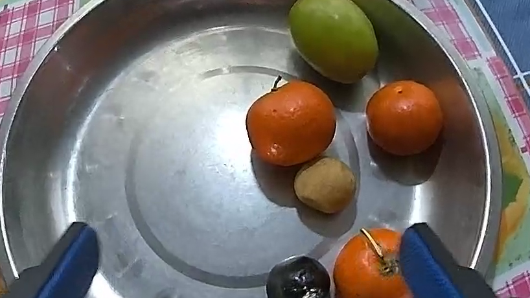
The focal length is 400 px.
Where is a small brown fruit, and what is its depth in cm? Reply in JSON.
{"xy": [324, 184], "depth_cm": 16.0}
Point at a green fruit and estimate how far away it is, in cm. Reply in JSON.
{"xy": [333, 35], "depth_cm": 18.0}
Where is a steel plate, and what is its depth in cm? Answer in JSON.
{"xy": [93, 87], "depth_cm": 20.5}
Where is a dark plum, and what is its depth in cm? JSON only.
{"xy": [299, 291], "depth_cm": 14.3}
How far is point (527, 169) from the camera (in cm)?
17.5
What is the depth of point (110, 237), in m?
0.174
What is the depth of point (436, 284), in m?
0.084
